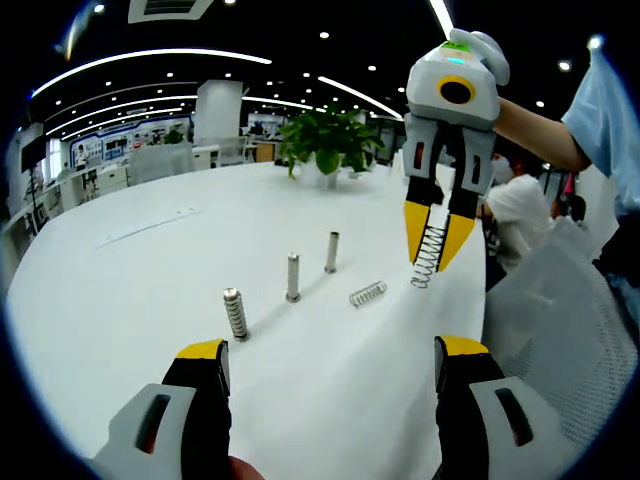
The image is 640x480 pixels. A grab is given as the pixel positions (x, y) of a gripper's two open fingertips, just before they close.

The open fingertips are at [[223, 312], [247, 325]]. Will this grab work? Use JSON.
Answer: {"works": true}

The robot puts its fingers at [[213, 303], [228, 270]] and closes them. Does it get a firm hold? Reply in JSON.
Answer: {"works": false, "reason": "misses"}

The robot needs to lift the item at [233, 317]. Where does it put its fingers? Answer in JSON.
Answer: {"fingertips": [[227, 342], [244, 296]]}

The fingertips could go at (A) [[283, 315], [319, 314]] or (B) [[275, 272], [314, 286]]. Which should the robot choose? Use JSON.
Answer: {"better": "B", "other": "misses"}

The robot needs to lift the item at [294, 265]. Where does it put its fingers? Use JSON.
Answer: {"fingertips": [[278, 278], [308, 280]]}

